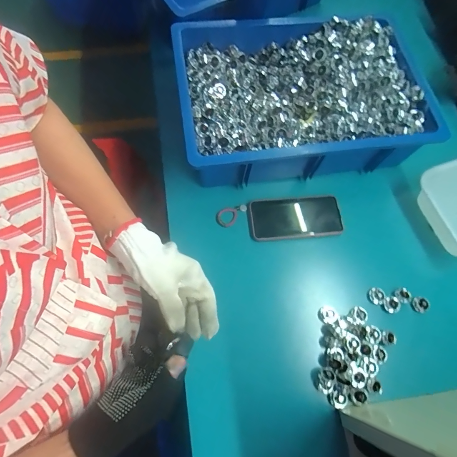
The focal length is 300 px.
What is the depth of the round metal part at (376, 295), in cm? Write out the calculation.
Opposite edges: (367, 296), (385, 296)
Actual size ≈ 3.2 cm
Size in pixels = 385 - 367 = 18 px
Distance = focal length × actual size / size in pixels = 300 × 3.2 / 18 = 53.3 cm
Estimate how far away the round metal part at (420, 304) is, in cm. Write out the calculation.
Opposite edges: (410, 304), (429, 304)
Actual size ≈ 3.3 cm
Size in pixels = 429 - 410 = 19 px
Distance = focal length × actual size / size in pixels = 300 × 3.3 / 19 = 52.1 cm
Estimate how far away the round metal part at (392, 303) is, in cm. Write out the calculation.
Opposite edges: (391, 295), (391, 313)
Actual size ≈ 3.1 cm
Size in pixels = 313 - 295 = 18 px
Distance = focal length × actual size / size in pixels = 300 × 3.1 / 18 = 51.7 cm
